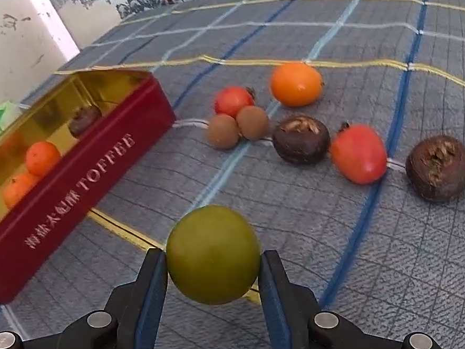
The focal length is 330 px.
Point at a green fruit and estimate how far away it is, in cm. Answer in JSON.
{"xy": [212, 261], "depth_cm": 10.9}
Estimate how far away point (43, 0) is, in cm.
96.0
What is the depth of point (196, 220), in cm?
11.7
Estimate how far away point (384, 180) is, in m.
0.175
